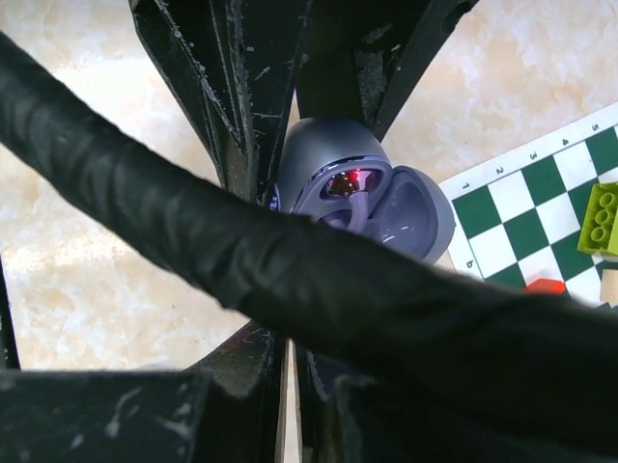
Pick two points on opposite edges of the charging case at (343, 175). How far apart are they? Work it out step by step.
Real span ≈ 4.8 cm
Opposite edges: (283, 155), (452, 213)
Span in the image = sqrt((452 - 283)^2 + (213 - 155)^2) = 179 px
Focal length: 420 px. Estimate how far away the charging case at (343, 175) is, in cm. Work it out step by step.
Depth = focal length * real span / span in the image = 420 * 4.8 / 179 = 11.3 cm
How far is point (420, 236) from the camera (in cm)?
11.2
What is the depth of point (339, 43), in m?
0.126
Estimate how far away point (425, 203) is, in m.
0.111
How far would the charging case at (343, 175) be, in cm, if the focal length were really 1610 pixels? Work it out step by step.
Depth = focal length * real span / span in the image = 1610 * 4.8 / 179 = 43.2 cm
